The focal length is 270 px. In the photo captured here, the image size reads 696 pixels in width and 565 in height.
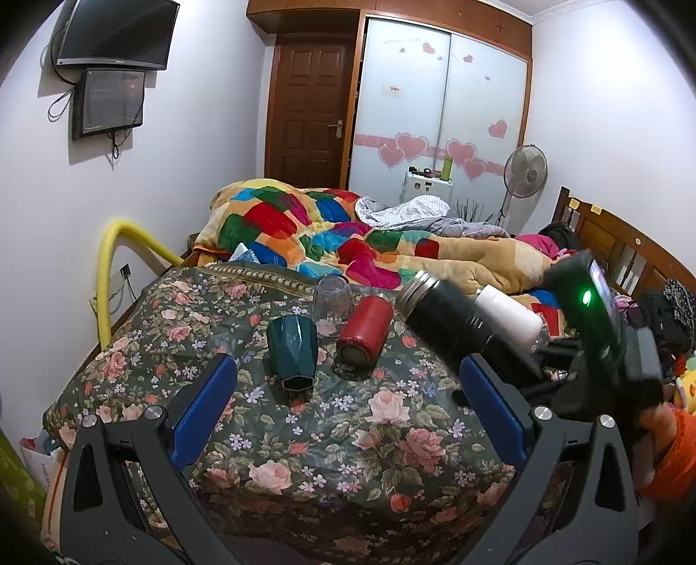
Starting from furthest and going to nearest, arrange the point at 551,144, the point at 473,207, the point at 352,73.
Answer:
the point at 473,207
the point at 352,73
the point at 551,144

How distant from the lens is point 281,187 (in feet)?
3.303

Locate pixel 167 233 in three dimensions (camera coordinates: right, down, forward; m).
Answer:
(-1.113, -0.287, 1.358)

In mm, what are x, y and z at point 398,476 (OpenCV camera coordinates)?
(57, 223, 240)

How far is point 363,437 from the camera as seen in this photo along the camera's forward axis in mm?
284

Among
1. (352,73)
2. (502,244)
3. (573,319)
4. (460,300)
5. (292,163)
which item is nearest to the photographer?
(573,319)

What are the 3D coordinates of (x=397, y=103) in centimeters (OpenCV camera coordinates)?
(39.5, -143.0, 180.1)

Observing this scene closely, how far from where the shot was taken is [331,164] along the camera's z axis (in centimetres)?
263.5

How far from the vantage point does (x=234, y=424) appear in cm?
27.7

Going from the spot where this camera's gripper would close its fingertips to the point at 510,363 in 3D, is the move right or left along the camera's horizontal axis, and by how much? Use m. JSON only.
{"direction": "right", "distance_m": 0.118}

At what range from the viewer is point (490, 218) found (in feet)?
6.934

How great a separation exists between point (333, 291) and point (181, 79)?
1689 mm

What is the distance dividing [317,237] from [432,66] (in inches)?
74.55

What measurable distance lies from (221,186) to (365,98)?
4.582 ft

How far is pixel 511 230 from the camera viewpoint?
6.781 feet

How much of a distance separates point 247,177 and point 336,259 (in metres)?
2.181

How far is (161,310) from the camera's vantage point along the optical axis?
453mm

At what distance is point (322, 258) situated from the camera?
0.863m

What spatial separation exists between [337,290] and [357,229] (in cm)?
60.0

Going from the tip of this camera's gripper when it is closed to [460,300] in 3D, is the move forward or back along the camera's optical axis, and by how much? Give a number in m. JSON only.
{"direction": "forward", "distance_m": 0.072}

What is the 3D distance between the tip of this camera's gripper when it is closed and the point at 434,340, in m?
0.105

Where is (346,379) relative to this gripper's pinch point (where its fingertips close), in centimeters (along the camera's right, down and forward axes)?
(-0.2, 10.4, 22.7)

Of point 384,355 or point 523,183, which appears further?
point 523,183

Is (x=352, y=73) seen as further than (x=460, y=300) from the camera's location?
Yes

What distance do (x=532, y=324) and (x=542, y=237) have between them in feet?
4.231

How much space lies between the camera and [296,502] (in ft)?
0.712

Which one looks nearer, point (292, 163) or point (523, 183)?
point (523, 183)
